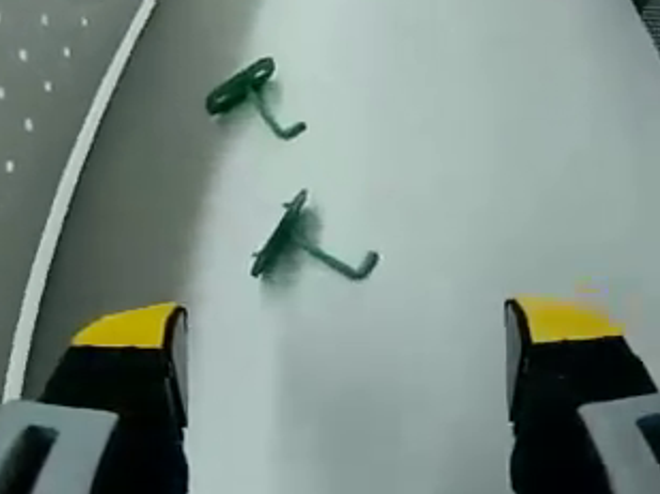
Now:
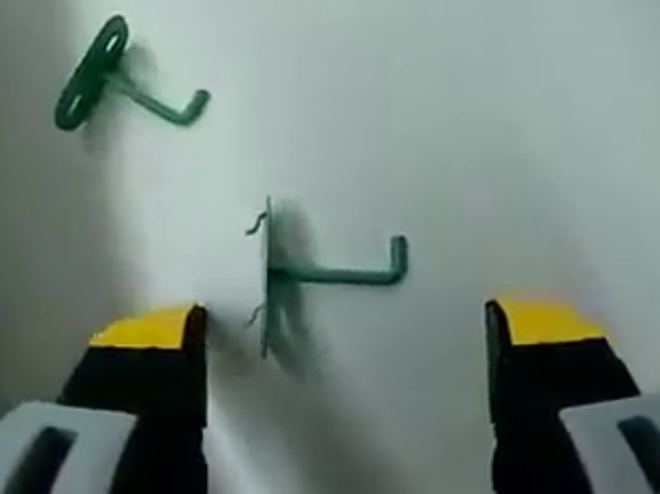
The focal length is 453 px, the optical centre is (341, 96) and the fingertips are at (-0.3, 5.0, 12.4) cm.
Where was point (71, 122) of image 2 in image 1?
[215, 109]
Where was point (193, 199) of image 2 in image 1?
[266, 181]
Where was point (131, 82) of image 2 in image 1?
[263, 101]
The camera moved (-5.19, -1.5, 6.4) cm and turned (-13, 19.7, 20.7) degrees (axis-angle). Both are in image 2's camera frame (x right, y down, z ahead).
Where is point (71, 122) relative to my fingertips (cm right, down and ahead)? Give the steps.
Same point in image 1: (215, 109)
Lens distortion: too large to triangulate
Depth: about 13.7 cm
Right of the camera: about -9.4 cm
Down from the camera: about 0.9 cm
Offset = (right, down, depth) - fingertips = (-9.4, 0.9, 13.7) - (-0.3, 5.0, 12.4) = (-9.1, -4.1, 1.3) cm
If I closed now, would that point be between the fingertips? no
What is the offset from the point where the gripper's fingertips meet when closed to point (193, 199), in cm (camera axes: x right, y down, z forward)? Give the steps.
Same point in image 1: (266, 181)
Lens distortion: too large to triangulate
Depth: about 13.5 cm
Right of the camera: about -4.7 cm
Down from the camera: about 3.3 cm
Offset = (right, down, depth) - fingertips = (-4.7, 3.3, 13.5) - (-0.3, 5.0, 12.4) = (-4.4, -1.7, 1.1) cm
If I closed now, would that point be between the fingertips? maybe
